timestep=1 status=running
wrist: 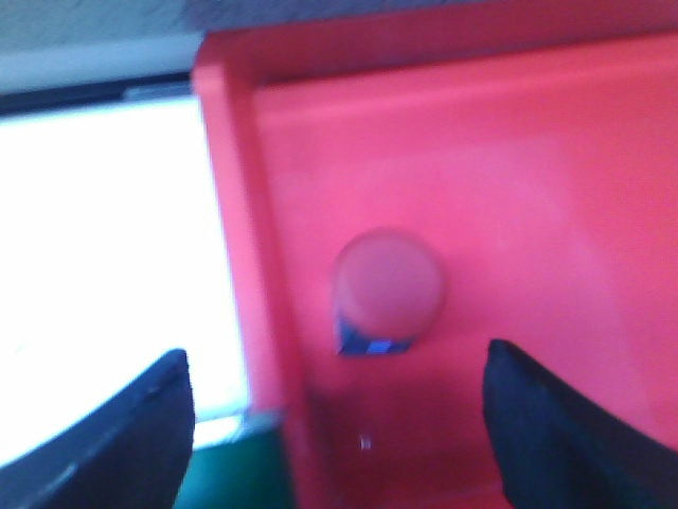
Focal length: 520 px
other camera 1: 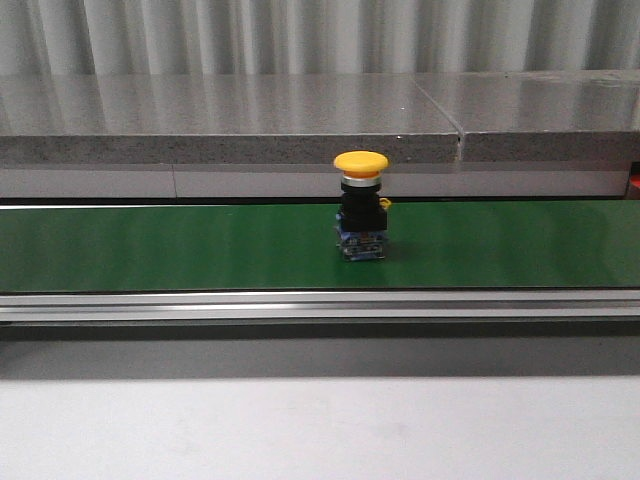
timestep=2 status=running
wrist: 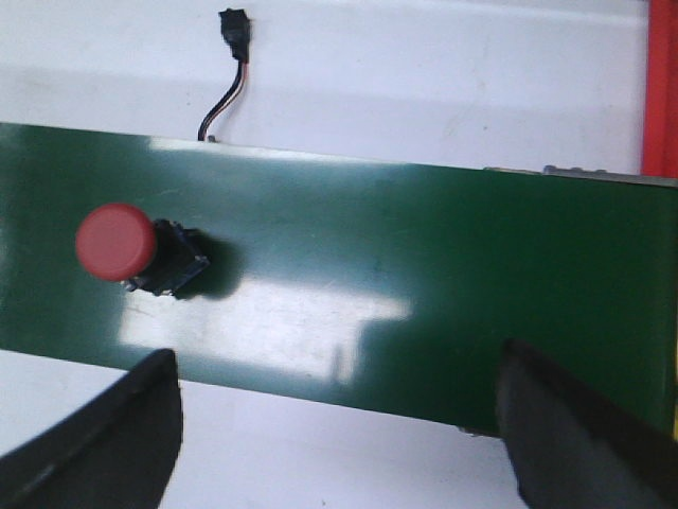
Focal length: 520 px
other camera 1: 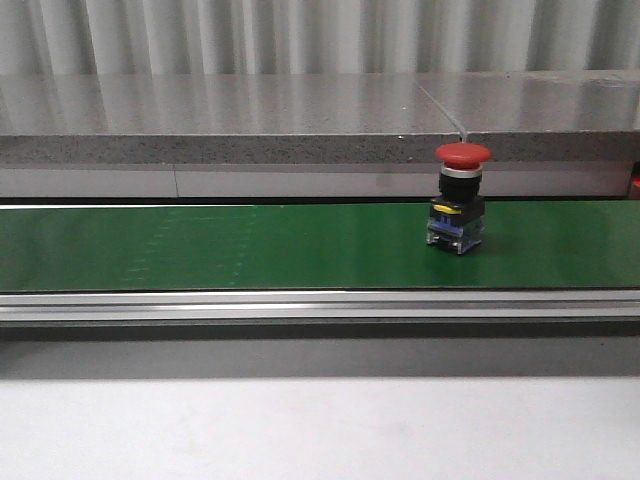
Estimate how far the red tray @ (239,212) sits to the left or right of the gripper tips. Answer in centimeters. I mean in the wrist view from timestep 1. 4.5 left
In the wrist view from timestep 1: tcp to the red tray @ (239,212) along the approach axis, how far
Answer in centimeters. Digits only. 11.3
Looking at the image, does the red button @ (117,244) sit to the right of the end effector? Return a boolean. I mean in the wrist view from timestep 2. false
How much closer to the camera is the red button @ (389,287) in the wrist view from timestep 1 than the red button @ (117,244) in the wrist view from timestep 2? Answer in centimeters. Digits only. 6.7
